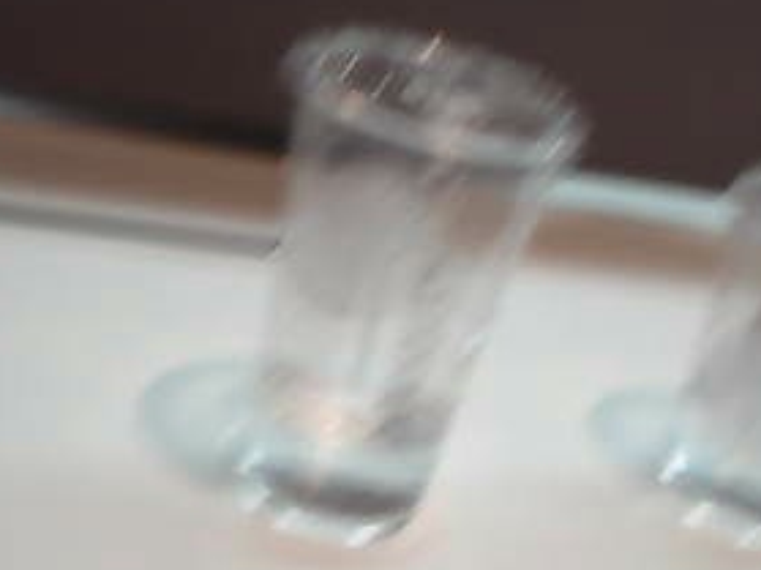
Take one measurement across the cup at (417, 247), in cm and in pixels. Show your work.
True size ≈ 16.5 cm
Edge pixels: (387, 531), (441, 35)
Size in pixels = √((441 - 387)² + (531 - 35)²) = 499 px
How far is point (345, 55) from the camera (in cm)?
37.3
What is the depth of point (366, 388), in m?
0.393
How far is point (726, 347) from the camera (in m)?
0.472
